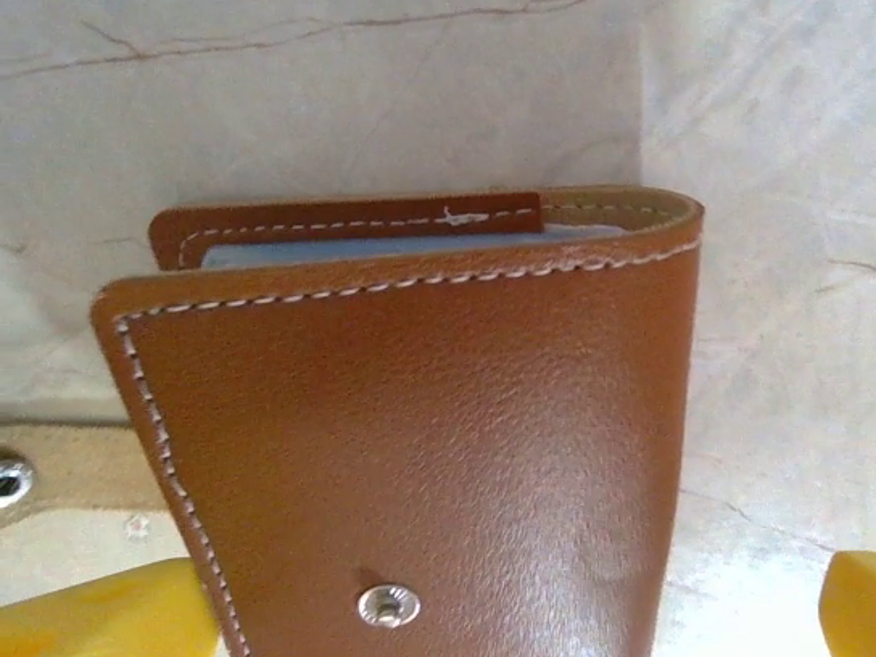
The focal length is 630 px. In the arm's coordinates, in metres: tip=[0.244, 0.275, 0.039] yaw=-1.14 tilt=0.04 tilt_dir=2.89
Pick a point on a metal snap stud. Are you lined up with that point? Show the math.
Metal snap stud: at (387, 607)
Spot straight below the gripper: (517, 588)
Gap right in the image ≈ -0.018 m
Gap up in the image ≈ 0.001 m
Image right, in the arm's axes = (cos(yaw), sin(yaw)) = (cos(-1.14), sin(-1.14)) = (0.418, -0.909)
Image up, in the arm's axes = (-sin(yaw), cos(yaw)) = (0.909, 0.418)
Move = gap right × image right + gap up × image up = -0.018 × (0.418, -0.909) + 0.001 × (0.909, 0.418) = (-0.007, 0.017) m
Target = tip + move = (0.244, 0.275) + (-0.007, 0.017) = (0.237, 0.292) m
Length of the move = √((-0.007)² + 0.017²) = 0.018 m
Lined up (within 0.02 m)? 0.018 < 0.02, so yes
